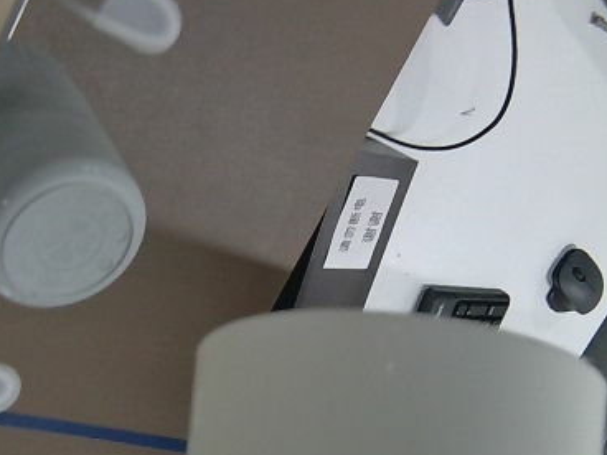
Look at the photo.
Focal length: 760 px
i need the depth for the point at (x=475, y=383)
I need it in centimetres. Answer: Around 11.3 centimetres.
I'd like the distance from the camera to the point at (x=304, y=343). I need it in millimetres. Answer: Around 120 millimetres.
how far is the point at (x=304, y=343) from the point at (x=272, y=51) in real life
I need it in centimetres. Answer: Around 35.6 centimetres.
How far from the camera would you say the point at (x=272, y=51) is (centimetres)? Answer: Around 45.4 centimetres.
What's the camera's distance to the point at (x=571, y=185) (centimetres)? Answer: Around 88.6 centimetres.
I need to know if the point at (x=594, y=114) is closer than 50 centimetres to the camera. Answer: No.
